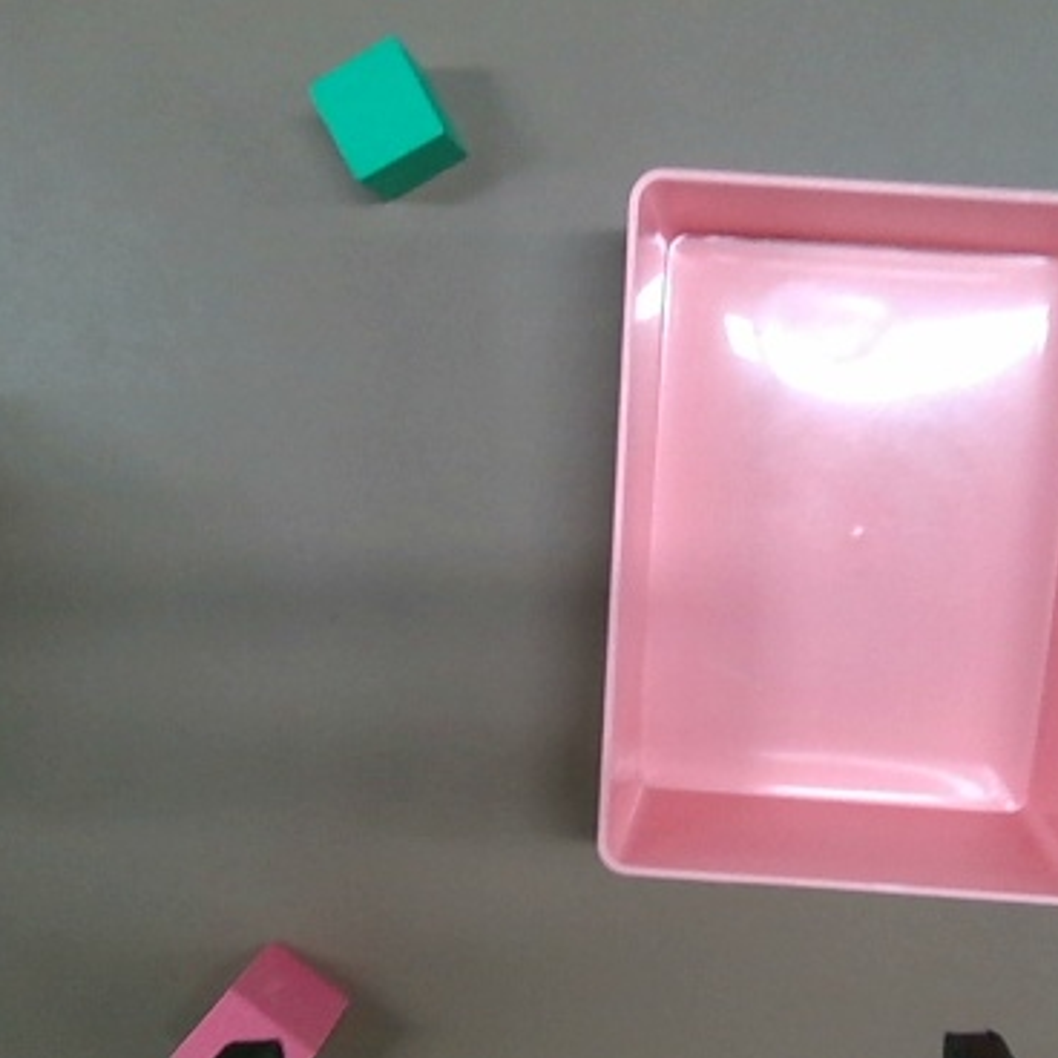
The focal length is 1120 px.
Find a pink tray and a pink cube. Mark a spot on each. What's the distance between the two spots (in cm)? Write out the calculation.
Pink tray: pixel (898, 389), depth ≈ 58.7 cm
Pink cube: pixel (286, 1001), depth ≈ 62.6 cm
Offset in the image plane ≈ 47.7 cm
Depth offset = 62.6 − 58.7 = 3.9 cm
Distance = √(offset in the image plane² + depth offset²) = √(47.7² + 3.9²) = 47.9 cm
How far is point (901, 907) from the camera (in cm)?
64.3
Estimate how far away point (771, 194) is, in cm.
49.9
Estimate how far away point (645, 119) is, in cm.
56.4
